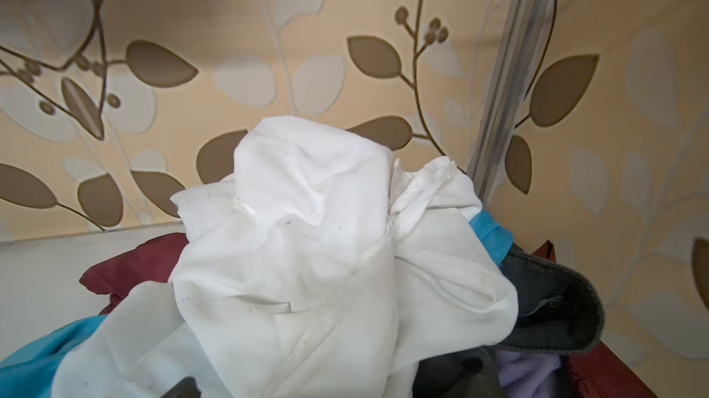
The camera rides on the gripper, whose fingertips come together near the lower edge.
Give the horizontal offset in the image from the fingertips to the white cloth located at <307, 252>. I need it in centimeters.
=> Left by 1.5 centimetres
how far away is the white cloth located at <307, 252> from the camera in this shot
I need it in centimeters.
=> 18.5 centimetres
